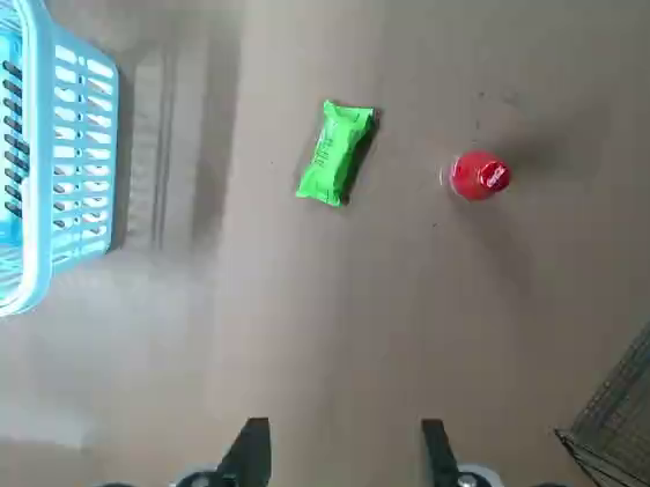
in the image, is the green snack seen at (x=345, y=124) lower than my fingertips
no
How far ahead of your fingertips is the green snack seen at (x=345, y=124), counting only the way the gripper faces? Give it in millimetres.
398 millimetres
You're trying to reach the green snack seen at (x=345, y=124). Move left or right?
left
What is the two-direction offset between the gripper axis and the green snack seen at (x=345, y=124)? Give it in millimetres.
left 24 millimetres and up 193 millimetres
